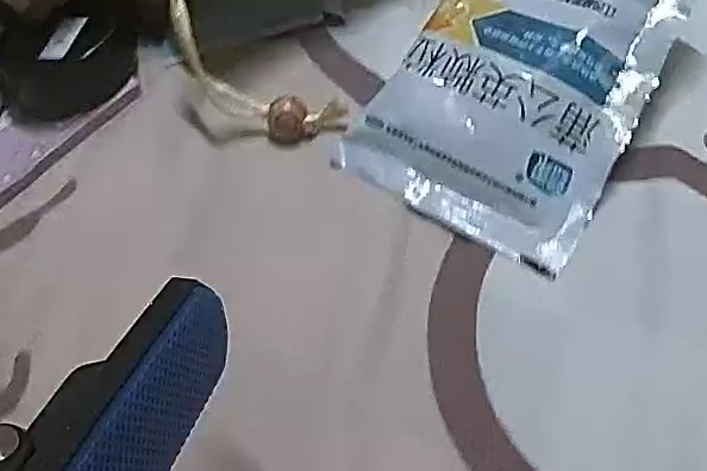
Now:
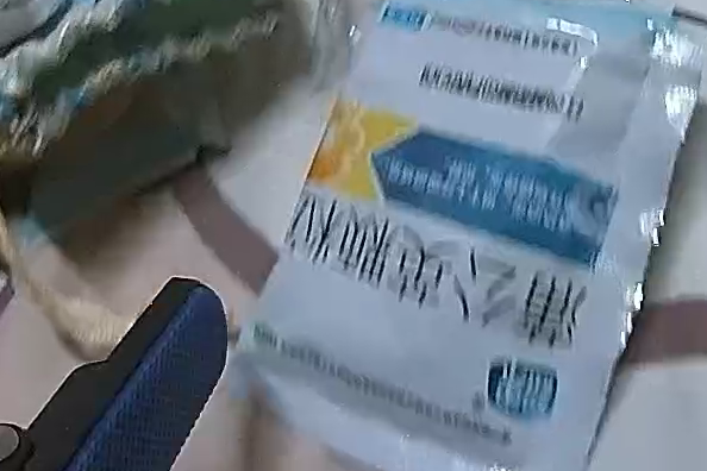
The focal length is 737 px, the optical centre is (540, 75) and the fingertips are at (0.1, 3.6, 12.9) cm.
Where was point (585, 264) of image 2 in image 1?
[602, 106]
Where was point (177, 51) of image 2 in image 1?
out of view
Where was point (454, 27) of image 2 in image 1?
out of view
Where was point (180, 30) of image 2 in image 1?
out of view
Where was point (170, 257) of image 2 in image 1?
[295, 79]
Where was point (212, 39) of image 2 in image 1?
out of view
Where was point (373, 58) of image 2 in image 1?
out of view
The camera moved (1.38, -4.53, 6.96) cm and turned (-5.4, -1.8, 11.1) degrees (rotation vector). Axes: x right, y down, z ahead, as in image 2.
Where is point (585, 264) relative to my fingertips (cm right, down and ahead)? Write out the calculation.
Same point in image 1: (602, 106)
Lens distortion: small
Without the rotation = (602, 106) rotated by (5.4, 1.8, -11.1) degrees = (623, 22)
Parallax in y = 22 - 264 = -242 px
Pixels from centre = 22 - 75 = -53 px
Depth = (focal length * move down - pixels from centre * move ahead) / parallax = (737 * (-4.53) - (-53) * 6.96) / (-242) = (-3338.61 - (-368.88)) / (-242) = -2969.73 / (-242) = 12.3 cm
Right of the camera = (x - centre x) * depth / focal length = (585 - 540) * 12.3 / 737 = 0.8 cm
Down from the camera = (y - centre y) * depth / focal length = (264 - 75) * 12.3 / 737 = 3.2 cm
Offset = (right, down, depth) - fingertips = (0.8, 3.2, 12.3) - (0.1, 3.6, 12.9) = (0.7, -0.4, -0.6) cm
Would closing now pinch that exact spot? yes
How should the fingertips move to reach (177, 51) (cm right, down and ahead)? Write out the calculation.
Same point in image 1: out of view, so can't triangulate
Estimated depth ~ 14.2 cm
Right of the camera ~ -7.7 cm
Down from the camera ~ -0.5 cm
Offset = (right, down, depth) - fingertips = (-7.7, -0.5, 14.2) - (0.1, 3.6, 12.9) = (-7.8, -4.1, 1.3) cm
Would closing now pinch that exact spot? no
